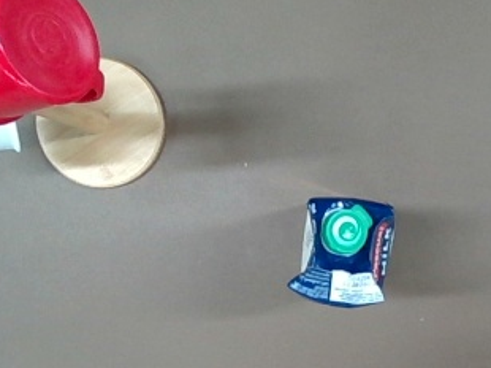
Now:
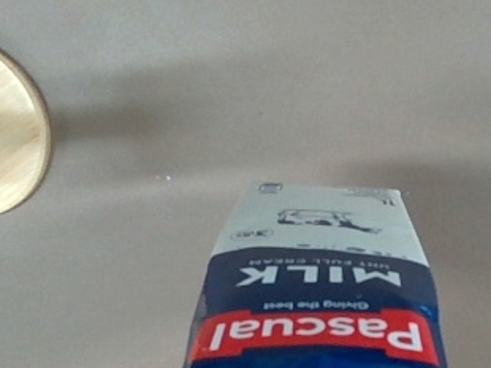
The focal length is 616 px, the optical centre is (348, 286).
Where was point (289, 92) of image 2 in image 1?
[336, 107]
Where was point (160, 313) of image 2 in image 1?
[229, 267]
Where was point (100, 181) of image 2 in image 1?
[196, 165]
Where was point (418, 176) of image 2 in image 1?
[428, 171]
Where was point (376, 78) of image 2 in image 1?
[398, 99]
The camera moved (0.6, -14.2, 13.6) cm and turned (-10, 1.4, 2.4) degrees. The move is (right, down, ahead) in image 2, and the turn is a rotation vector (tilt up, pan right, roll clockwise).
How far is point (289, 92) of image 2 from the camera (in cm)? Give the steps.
Same point in image 1: (336, 107)
Lens distortion: small
Corrected for the turn = (336, 107) rotated by (10, -1.4, -2.4) degrees = (309, -16)
Parallax in y = -16 - 92 = -108 px
Pixels from centre = -16 - 286 = -302 px
Depth = (focal length * move down - pixels from centre * move ahead) / parallax = (616 * (-14.2) - (-302) * 13.6) / (-108) = (-8747.2 - (-4107.2)) / (-108) = -4640 / (-108) = 43.0 cm
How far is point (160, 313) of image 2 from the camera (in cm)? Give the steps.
Same point in image 1: (229, 267)
Lens distortion: small
Corrected for the turn = (229, 267) rotated by (10, -1.4, -2.4) degrees = (208, 163)
Parallax in y = 163 - 313 = -150 px
Pixels from centre = 163 - 286 = -123 px
Depth = (focal length * move down - pixels from centre * move ahead) / parallax = (616 * (-14.2) - (-123) * 13.6) / (-150) = (-8747.2 - (-1672.8)) / (-150) = -7074.4 / (-150) = 47.2 cm
